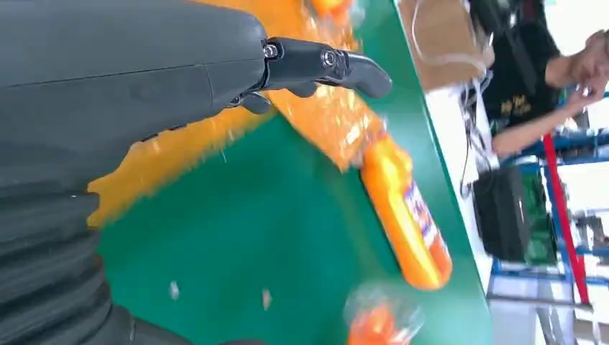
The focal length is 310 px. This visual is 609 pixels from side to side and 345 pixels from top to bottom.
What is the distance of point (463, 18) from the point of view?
1.823 ft

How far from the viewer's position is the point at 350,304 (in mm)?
403

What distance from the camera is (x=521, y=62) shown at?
618 mm

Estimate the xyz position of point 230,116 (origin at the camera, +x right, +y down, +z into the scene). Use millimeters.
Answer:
(-76, -55, 296)

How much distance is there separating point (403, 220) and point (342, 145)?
0.16 metres

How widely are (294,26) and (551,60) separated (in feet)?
3.62

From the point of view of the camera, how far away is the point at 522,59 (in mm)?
615

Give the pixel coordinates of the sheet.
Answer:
[165,154]

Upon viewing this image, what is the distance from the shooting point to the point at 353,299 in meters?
0.41

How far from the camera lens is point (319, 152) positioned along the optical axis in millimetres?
385

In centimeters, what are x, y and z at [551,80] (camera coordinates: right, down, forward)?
(83.2, -32.1, 104.4)

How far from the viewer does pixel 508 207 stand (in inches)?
33.10

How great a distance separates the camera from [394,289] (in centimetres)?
49.0
